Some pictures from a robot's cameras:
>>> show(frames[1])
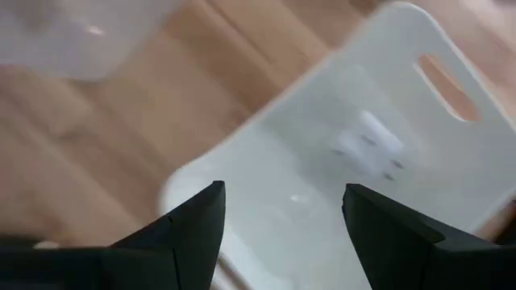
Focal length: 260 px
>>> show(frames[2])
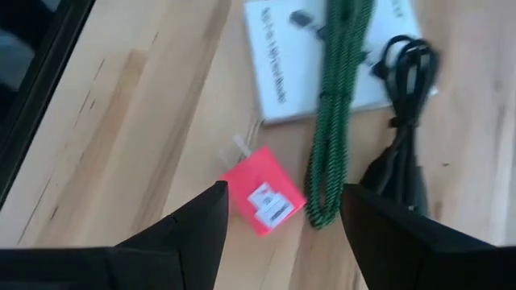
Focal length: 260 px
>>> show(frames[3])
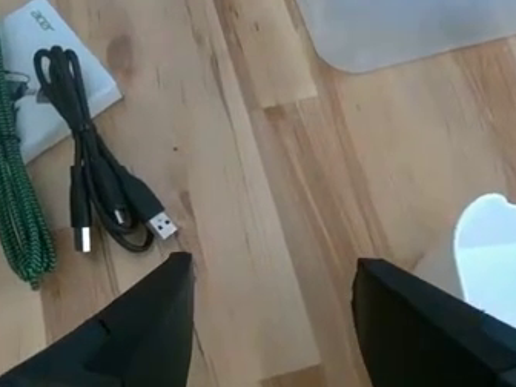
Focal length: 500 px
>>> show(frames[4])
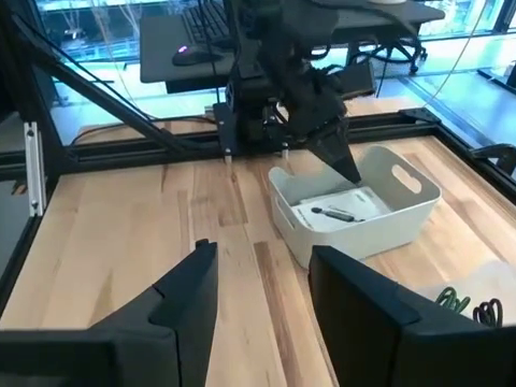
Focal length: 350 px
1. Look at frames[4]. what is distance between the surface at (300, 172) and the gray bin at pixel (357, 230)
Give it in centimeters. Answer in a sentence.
Between the surface at (300, 172) and the gray bin at pixel (357, 230), the distance is 22.8cm.
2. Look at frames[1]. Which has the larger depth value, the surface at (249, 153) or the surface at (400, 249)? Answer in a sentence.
From the camera's viewpoint, the farther of the surface at (249, 153) and the surface at (400, 249) is the surface at (249, 153).
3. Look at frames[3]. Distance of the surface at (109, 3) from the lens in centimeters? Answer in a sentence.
Judging by eye, the surface at (109, 3) is 31.2cm from the camera.
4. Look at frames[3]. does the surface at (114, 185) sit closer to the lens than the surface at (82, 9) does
yep
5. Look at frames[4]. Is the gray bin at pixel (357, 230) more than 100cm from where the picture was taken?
nope
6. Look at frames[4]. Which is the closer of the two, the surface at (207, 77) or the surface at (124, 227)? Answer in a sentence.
Checking the surface at (207, 77) against the surface at (124, 227), the one with less depth is the surface at (124, 227).
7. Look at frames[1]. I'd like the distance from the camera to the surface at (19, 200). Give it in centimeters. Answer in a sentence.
From where the picture was taken, the surface at (19, 200) is about 21.0cm away.
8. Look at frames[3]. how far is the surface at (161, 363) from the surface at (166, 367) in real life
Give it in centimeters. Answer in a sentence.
The 3D distance between the surface at (166, 367) and the surface at (161, 363) comes to 0.4cm.
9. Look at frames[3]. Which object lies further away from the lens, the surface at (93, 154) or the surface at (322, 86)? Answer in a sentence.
Of the surface at (93, 154) and the surface at (322, 86), the more distant from the viewpoint is the surface at (322, 86).
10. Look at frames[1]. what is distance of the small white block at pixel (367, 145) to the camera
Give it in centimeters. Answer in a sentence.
The small white block at pixel (367, 145) lies at roughly 22.9cm from the camera.
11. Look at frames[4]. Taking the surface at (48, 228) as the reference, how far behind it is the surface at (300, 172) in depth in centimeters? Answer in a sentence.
The depth of the surface at (300, 172) exceeds that of the surface at (48, 228) by 11.4cm.
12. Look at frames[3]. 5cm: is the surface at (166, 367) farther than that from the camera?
yep
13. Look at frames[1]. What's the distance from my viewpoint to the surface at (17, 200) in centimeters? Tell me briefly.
The surface at (17, 200) is at a depth of 21.0cm.
